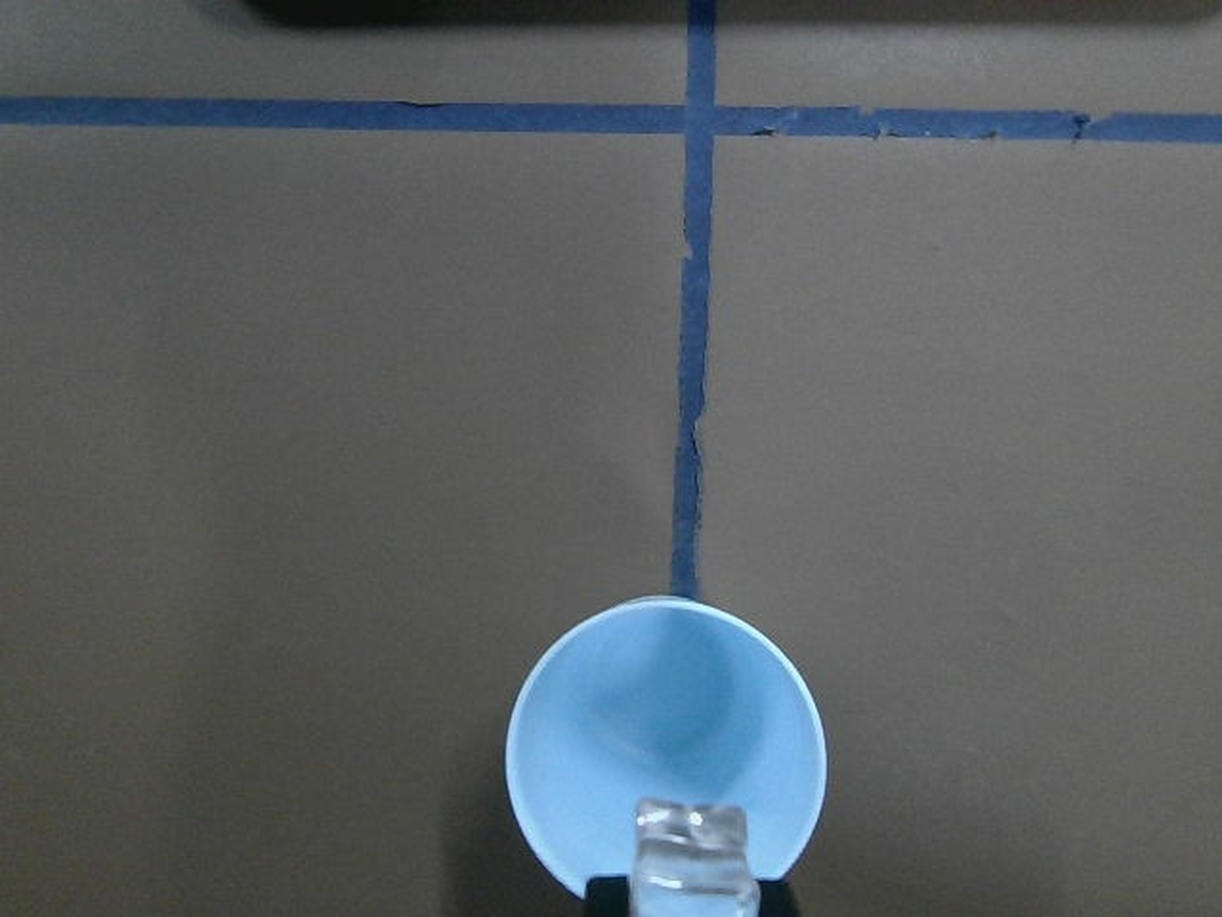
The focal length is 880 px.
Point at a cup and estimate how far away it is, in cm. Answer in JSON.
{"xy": [663, 698], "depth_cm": 28.8}
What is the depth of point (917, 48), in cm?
29.6
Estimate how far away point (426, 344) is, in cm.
30.0
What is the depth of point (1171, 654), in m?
0.290
